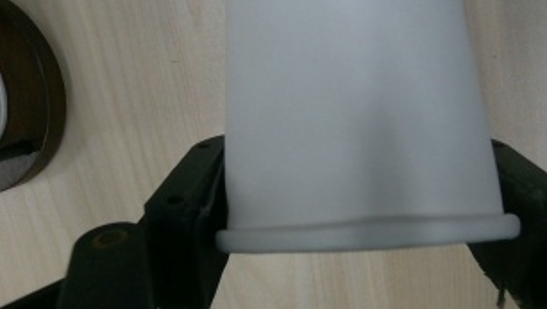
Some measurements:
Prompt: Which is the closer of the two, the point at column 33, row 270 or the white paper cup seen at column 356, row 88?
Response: the white paper cup seen at column 356, row 88

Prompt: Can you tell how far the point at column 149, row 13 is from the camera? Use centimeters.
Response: about 18.4 centimeters

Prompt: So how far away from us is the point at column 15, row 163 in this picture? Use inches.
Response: about 8.2 inches

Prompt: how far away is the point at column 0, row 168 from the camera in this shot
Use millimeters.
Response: about 211 millimeters

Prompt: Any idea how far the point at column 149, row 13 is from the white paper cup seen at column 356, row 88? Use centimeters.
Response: about 15.7 centimeters

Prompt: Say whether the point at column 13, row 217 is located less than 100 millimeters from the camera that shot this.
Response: no

